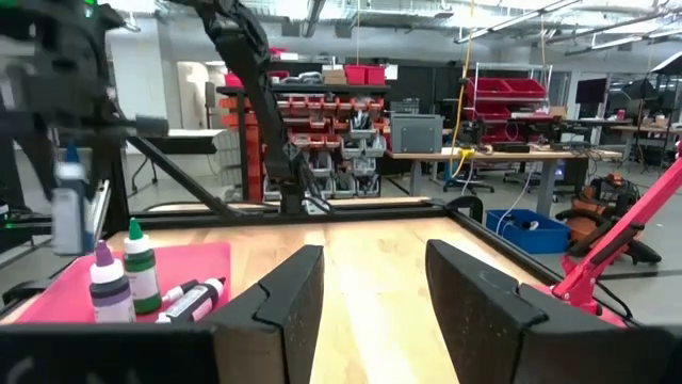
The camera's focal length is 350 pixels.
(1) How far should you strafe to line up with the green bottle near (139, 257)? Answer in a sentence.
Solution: The left/right gap between the gripper fingers and the green bottle near (139, 257) measures 254 mm to the left.
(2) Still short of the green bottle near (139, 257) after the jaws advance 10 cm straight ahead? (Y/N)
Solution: Y
